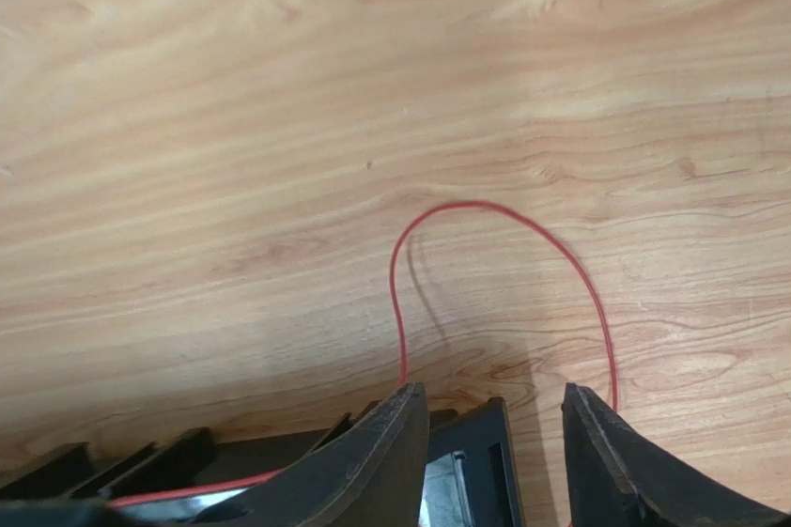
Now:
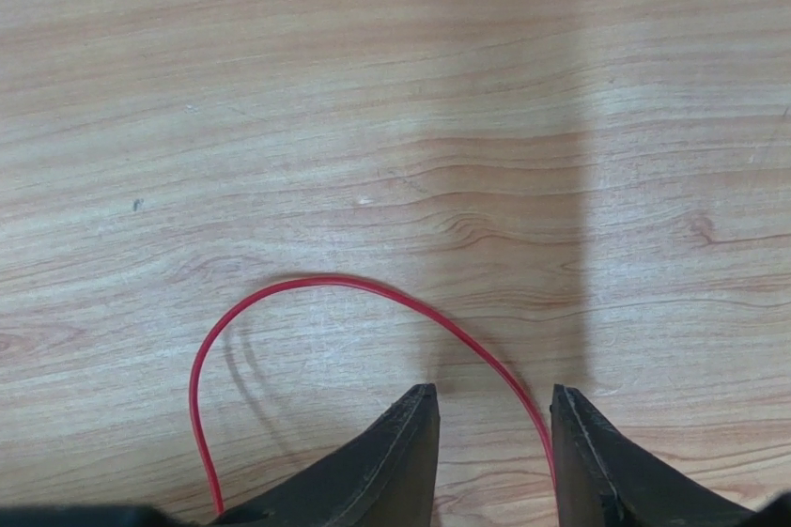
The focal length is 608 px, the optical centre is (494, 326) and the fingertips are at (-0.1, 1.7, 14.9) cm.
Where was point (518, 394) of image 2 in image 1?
[584, 279]
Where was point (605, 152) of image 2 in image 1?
[628, 126]
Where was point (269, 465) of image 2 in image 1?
[425, 334]
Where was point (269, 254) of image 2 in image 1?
[438, 190]
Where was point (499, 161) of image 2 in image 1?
[568, 133]
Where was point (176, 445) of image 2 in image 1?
[369, 320]
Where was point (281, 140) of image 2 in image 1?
[450, 126]
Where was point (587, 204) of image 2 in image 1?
[619, 156]
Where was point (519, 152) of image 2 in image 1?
[579, 128]
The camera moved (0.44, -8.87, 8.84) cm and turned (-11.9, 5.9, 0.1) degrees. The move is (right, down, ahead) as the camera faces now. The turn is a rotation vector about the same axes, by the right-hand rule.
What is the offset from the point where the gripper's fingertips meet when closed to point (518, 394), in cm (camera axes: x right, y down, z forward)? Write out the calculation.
In image 1: (584, 279)
Lens distortion: small
Corrected for the turn = (584, 279) rotated by (11.9, -5.9, -0.1) degrees = (523, 149)
Disparity in y = 149 - 394 = -245 px
Pixels from centre = 149 - 326 = -177 px
Depth = (focal length × move down - pixels from centre × move ahead) / disparity = (608 × (-8.87) - (-177) × 8.84) / (-245) = (-5392.96 - (-1564.68)) / (-245) = -3828.28 / (-245) = 15.6 cm
Right of the camera = (x - centre x) × depth / focal length = (518 - 494) × 15.6 / 608 = 0.6 cm
Down from the camera = (y - centre y) × depth / focal length = (394 - 326) × 15.6 / 608 = 1.7 cm
Offset = (right, down, depth) - fingertips = (0.6, 1.7, 15.6) - (-0.1, 1.7, 14.9) = (0.7, 0.0, 0.7) cm
Is that point where the fingertips would close? yes
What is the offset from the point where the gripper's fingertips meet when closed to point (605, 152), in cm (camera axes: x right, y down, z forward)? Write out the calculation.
In image 1: (628, 126)
Lens distortion: small
Corrected for the turn = (628, 126) rotated by (11.9, -5.9, -0.1) degrees = (573, -21)
Disparity in y = -21 - 152 = -173 px
Pixels from centre = -21 - 326 = -347 px
Depth = (focal length × move down - pixels from centre × move ahead) / disparity = (608 × (-8.87) - (-347) × 8.84) / (-173) = (-5392.96 - (-3067.48)) / (-173) = -2325.48 / (-173) = 13.4 cm
Right of the camera = (x - centre x) × depth / focal length = (605 - 494) × 13.4 / 608 = 2.4 cm
Down from the camera = (y - centre y) × depth / focal length = (152 - 326) × 13.4 / 608 = -3.8 cm
Offset = (right, down, depth) - fingertips = (2.4, -3.8, 13.4) - (-0.1, 1.7, 14.9) = (2.5, -5.5, -1.5) cm
Is that point where the fingertips would close? no
